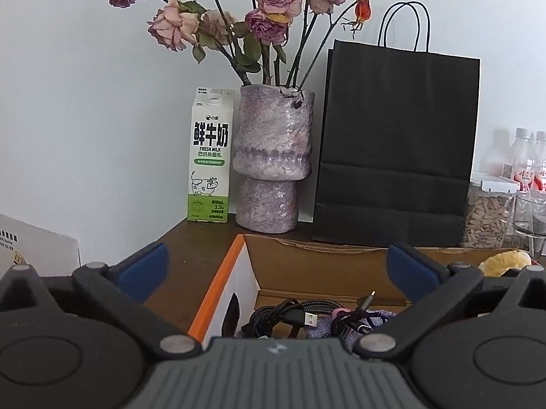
<question>Which side of the milk carton seen at (x=211, y=156) is the black paper bag seen at (x=396, y=151) on in the image, left or right?</question>
<answer>right</answer>
<question>Using the milk carton seen at (x=211, y=156) as the anchor, say whether the open cardboard box seen at (x=354, y=256) is right or left of it in the image.</question>
<answer>right</answer>
<question>In image coordinates, must the open cardboard box seen at (x=354, y=256) move up or down to reach the black paper bag seen at (x=396, y=151)?</question>
<answer>up</answer>
<question>For reaching the open cardboard box seen at (x=354, y=256), does the milk carton seen at (x=211, y=156) go up or down in the picture?</question>
<answer>down</answer>
<question>Would the robot find the milk carton seen at (x=211, y=156) narrow enough for its fingers, which open to 20 cm?</question>
<answer>yes</answer>
<question>Taking the open cardboard box seen at (x=354, y=256) as the reference, is the black paper bag seen at (x=396, y=151) farther or closer from the camera's point of view?</question>
<answer>farther</answer>
<question>Would a robot that picked up the milk carton seen at (x=211, y=156) and carried it to the open cardboard box seen at (x=354, y=256) need to move it farther from the camera or closer to the camera?</question>
<answer>closer</answer>
